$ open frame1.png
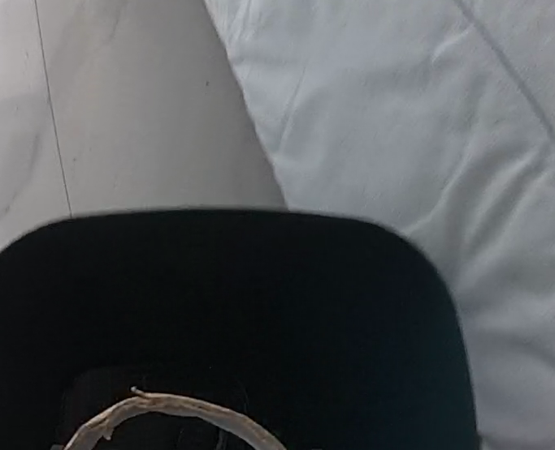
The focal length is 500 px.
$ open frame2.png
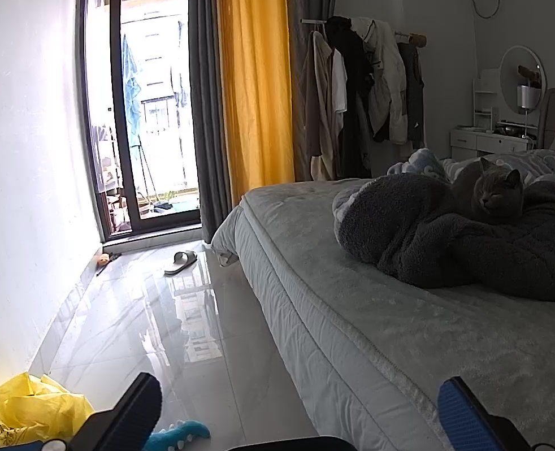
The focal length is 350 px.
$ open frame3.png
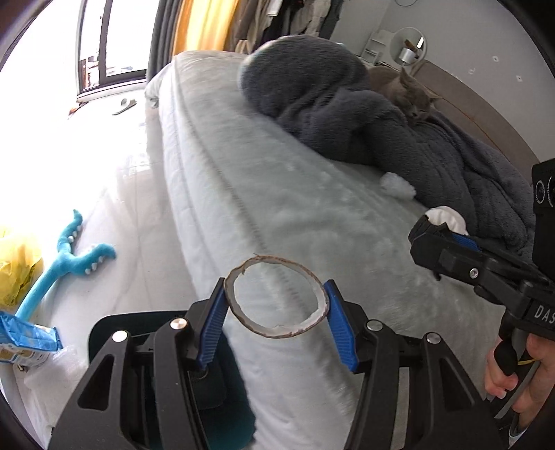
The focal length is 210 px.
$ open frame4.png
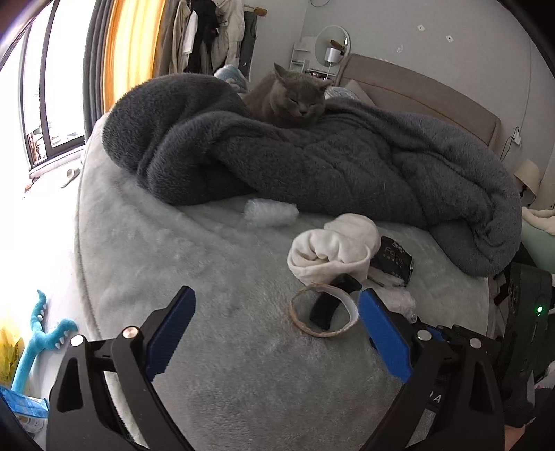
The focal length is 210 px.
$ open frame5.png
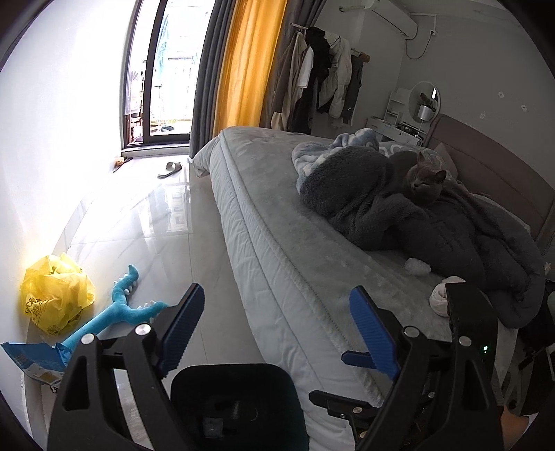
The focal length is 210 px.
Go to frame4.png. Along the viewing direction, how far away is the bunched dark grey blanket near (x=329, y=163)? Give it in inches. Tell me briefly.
Roughly 12.2 inches from the viewpoint.
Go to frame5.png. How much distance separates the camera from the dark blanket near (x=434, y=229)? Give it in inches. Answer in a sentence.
It's roughly 15.2 inches from the lens.
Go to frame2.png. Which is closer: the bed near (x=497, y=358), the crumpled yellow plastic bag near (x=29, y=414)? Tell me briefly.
Looks like the bed.
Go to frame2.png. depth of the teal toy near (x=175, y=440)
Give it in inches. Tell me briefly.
About 27.4 inches from the camera.
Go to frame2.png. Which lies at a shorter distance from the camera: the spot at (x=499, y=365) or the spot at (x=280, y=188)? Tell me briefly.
Going with the spot at (x=499, y=365).
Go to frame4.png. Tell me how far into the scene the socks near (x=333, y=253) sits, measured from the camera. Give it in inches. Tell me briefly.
Roughly 6.8 inches from the viewpoint.
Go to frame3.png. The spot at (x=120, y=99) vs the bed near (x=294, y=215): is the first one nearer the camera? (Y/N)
N.
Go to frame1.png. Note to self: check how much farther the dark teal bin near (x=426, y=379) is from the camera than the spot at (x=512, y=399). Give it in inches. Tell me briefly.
Looks like 1.6 inches.
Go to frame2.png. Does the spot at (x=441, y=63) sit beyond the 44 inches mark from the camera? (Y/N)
Y.
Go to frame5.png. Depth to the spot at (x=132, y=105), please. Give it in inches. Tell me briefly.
56.6 inches or so.
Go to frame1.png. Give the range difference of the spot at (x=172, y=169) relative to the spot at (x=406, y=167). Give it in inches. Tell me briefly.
About 11.6 inches.
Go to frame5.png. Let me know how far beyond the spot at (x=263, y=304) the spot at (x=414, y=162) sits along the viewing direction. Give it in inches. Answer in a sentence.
That's about 4.7 inches.
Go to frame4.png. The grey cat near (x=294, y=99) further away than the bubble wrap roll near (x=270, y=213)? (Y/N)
Y.
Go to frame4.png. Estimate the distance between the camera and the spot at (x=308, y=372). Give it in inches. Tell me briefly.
About 5.1 inches.
